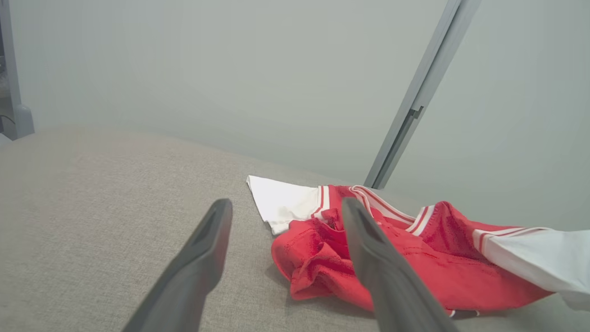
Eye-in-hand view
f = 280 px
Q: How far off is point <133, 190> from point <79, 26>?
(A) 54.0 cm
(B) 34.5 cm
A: A
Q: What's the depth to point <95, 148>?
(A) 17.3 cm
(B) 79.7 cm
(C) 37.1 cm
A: C
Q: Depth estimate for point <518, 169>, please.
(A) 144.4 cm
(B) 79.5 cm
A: B
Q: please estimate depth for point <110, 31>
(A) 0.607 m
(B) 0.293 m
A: A
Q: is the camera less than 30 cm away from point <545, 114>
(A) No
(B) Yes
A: A
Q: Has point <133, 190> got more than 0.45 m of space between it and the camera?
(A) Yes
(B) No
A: B
